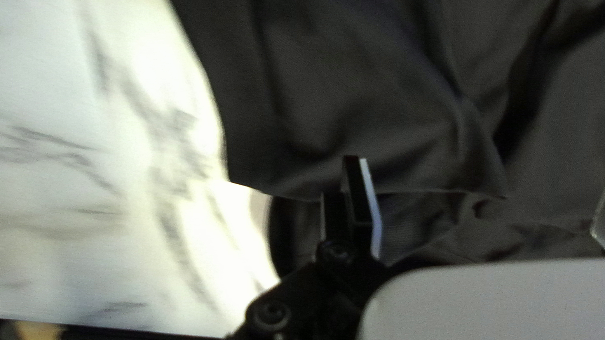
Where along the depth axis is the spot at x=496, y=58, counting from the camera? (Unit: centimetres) Around 22.6 cm.
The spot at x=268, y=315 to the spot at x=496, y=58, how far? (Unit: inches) They're about 7.8 in apart.
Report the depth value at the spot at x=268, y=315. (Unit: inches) 3.6 in, roughly.
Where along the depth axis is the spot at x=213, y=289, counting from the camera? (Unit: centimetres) The spot at x=213, y=289 sits about 35.2 cm away.
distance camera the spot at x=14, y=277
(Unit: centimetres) That's 35.4 cm.
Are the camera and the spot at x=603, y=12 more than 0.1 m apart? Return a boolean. True
